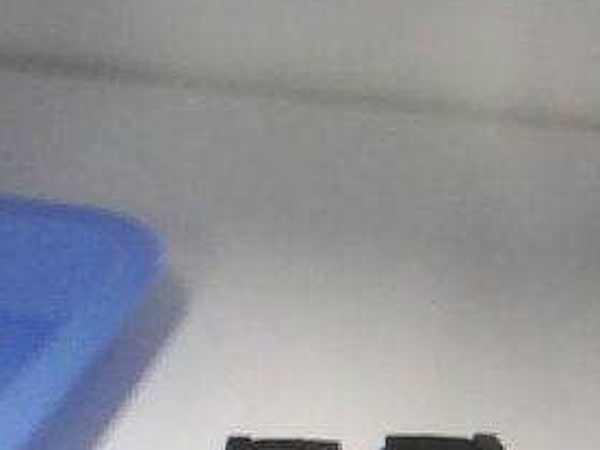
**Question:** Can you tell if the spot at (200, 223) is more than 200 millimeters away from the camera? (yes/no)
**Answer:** Yes.

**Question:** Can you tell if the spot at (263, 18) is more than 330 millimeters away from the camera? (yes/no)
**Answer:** Yes.

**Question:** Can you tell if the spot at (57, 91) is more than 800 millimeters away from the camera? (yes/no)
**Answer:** No.

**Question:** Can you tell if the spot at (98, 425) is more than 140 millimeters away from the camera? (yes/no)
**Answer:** Yes.

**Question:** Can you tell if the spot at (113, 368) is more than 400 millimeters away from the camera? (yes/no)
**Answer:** No.

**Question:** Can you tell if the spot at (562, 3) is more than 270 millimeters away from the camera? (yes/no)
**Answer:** Yes.

